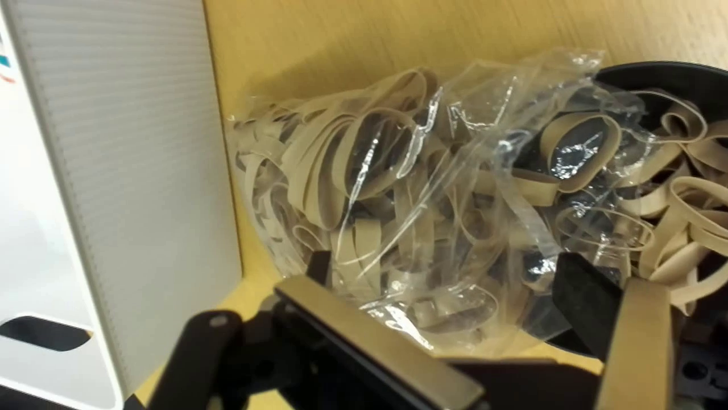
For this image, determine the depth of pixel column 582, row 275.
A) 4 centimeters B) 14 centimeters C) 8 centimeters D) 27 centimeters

B

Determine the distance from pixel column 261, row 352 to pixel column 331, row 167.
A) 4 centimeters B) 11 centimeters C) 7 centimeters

B

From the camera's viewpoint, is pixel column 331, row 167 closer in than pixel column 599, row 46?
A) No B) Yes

B

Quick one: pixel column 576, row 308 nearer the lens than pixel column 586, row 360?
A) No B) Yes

B

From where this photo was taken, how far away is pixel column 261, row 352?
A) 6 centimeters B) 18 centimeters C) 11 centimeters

C

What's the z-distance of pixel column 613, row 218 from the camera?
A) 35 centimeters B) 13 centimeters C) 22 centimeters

C

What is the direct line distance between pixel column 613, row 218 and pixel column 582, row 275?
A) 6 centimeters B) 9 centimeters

B

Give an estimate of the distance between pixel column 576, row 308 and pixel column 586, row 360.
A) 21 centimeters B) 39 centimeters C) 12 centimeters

A

